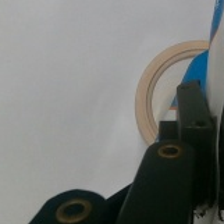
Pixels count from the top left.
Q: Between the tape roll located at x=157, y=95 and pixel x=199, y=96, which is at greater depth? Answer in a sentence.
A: Of the tape roll located at x=157, y=95 and pixel x=199, y=96, the more remote from the camera is the tape roll located at x=157, y=95.
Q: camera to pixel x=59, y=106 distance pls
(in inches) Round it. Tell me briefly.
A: In camera coordinates, pixel x=59, y=106 has a depth of 11 inches.
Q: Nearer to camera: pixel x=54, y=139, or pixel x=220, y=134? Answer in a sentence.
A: Checking pixel x=54, y=139 against pixel x=220, y=134, the one with less depth is pixel x=220, y=134.
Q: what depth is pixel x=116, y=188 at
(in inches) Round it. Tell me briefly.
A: The camera is separated from pixel x=116, y=188 by 10 inches.
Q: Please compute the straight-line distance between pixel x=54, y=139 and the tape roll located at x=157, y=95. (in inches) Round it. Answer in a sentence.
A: Measured point to point, pixel x=54, y=139 and the tape roll located at x=157, y=95 are 5 inches apart.
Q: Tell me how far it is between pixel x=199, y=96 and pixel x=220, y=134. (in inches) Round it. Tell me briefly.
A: Pixel x=199, y=96 and pixel x=220, y=134 are 1 inch apart.
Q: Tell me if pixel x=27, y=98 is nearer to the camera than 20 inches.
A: Yep.
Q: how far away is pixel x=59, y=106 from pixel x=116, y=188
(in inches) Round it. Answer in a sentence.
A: The direct distance between pixel x=116, y=188 and pixel x=59, y=106 works out to 3 inches.
